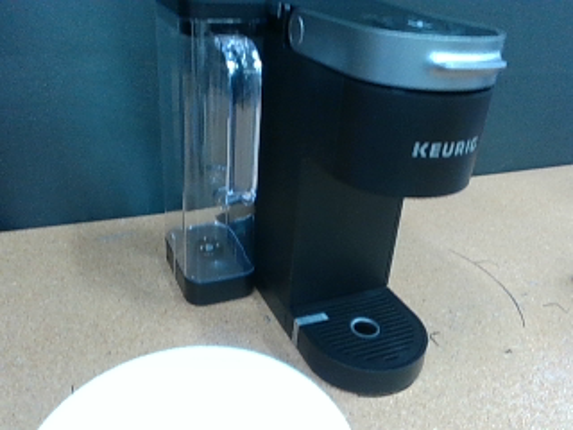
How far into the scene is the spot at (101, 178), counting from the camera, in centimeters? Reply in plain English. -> Looking through the camera, the spot at (101, 178) is about 69.1 cm away.
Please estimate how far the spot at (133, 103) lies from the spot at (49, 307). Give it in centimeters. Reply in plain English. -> The distance from the spot at (133, 103) to the spot at (49, 307) is 25.7 cm.
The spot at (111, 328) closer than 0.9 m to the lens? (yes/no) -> yes
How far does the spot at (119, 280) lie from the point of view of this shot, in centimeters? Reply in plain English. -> From the lens, the spot at (119, 280) is about 60.6 cm away.
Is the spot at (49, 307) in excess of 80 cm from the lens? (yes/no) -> no
